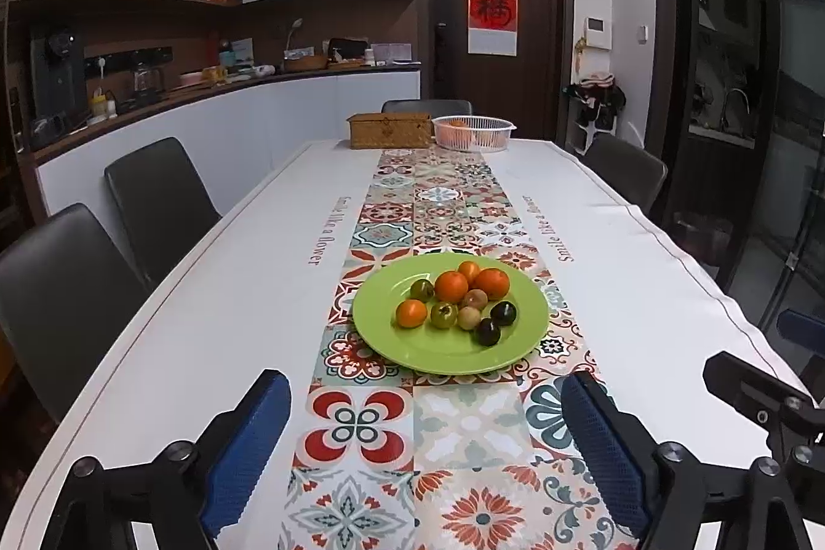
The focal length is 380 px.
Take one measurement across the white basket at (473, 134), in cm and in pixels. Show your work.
Physical size ≈ 23.3 cm
Edge pixels: (434, 131), (510, 136)
Apparent size = √((510 - 434)² + (136 - 131)²) = 76 px
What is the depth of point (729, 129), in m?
2.065
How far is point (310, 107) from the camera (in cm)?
191.9
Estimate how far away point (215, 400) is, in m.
0.315
